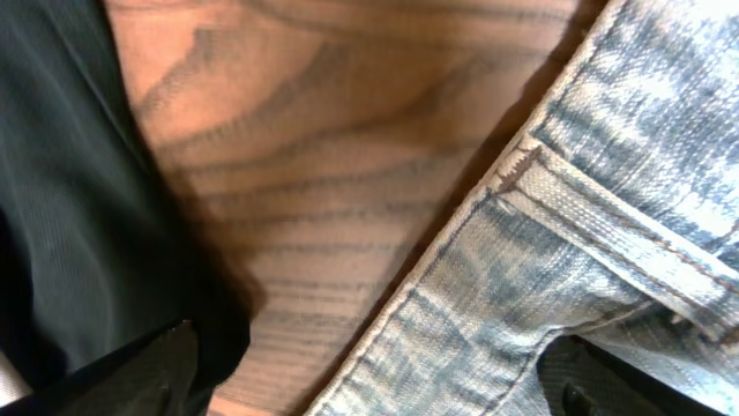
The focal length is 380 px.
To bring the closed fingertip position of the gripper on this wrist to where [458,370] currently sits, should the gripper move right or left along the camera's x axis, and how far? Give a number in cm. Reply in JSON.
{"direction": "right", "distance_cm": 2.7}

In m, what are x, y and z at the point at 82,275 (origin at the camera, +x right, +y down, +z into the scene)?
(-0.083, 0.019, 0.107)

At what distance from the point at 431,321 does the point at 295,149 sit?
0.197ft

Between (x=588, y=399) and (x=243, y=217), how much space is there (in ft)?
0.308

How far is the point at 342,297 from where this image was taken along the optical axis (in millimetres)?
109

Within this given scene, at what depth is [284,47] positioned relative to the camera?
86mm

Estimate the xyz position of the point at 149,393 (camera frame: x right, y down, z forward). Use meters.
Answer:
(-0.046, 0.038, 0.077)

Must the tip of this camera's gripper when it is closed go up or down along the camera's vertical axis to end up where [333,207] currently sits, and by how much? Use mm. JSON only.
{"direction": "up", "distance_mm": 34}

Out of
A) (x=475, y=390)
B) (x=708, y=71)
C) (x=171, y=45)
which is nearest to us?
(x=708, y=71)

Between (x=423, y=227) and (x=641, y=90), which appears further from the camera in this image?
(x=423, y=227)

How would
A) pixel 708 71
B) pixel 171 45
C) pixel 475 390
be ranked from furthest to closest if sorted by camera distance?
pixel 475 390
pixel 171 45
pixel 708 71

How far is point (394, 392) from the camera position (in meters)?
0.119

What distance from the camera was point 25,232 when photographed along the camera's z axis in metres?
0.105

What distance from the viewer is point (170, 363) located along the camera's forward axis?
8.3 cm

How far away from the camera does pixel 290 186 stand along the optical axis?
0.325 feet

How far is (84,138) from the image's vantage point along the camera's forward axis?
0.097 m

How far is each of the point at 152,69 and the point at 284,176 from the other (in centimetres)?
4.3

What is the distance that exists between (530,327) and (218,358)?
89mm

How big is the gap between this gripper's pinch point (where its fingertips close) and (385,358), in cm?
2.3

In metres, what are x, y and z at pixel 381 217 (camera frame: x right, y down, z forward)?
(0.003, 0.002, 0.097)

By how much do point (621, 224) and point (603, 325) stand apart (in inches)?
1.11

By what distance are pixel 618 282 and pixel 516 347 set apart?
0.102ft

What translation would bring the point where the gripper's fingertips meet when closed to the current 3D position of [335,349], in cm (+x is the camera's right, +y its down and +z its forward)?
(-1.0, 1.0, 2.2)

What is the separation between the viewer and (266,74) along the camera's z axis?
89mm

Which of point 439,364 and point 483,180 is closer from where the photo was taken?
point 483,180

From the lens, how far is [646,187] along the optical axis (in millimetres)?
81

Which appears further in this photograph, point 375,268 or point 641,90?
point 375,268
